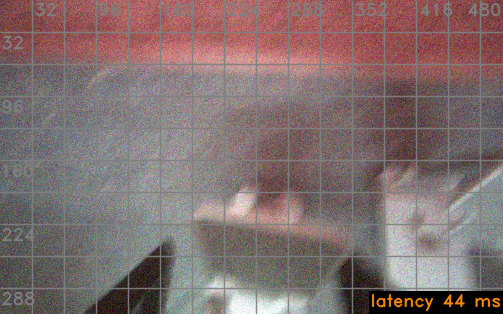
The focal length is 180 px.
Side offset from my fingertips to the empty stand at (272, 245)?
right by 11 millimeters
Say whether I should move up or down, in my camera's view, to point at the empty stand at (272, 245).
up
